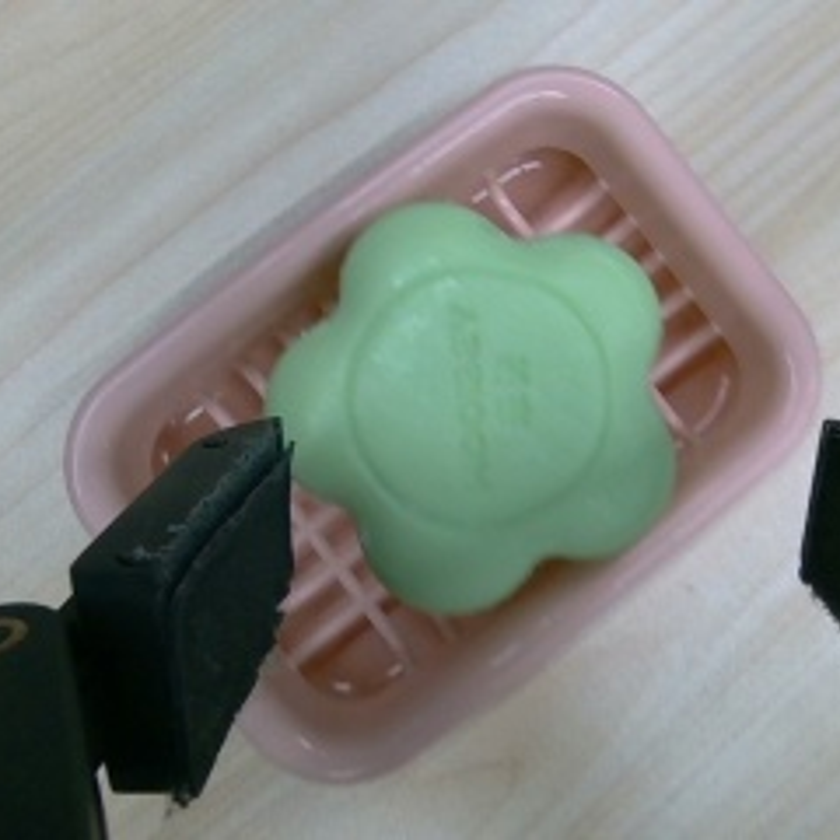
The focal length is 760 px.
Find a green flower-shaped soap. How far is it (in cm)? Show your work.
Position in the image: (460, 397)
Opposite edges: (403, 211), (545, 554)
Apparent size = sqrt((545 - 403)**2 + (554 - 211)**2) = 371 px
Real size ~ 5.8 cm
Distance from the camera = focal length * real size / apparent size = 760 * 5.8 / 371 = 11.9 cm
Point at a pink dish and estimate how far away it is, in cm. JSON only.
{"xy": [551, 155], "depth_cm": 15.1}
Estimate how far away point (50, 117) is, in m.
0.163
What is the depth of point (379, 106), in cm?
16.6
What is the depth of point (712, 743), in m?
0.164
